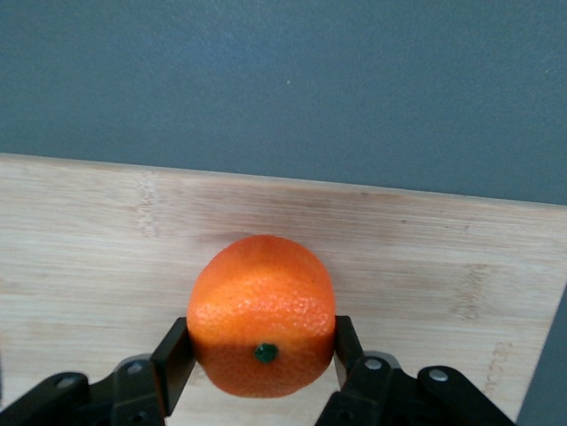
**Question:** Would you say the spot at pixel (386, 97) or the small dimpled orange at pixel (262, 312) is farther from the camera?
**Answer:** the spot at pixel (386, 97)

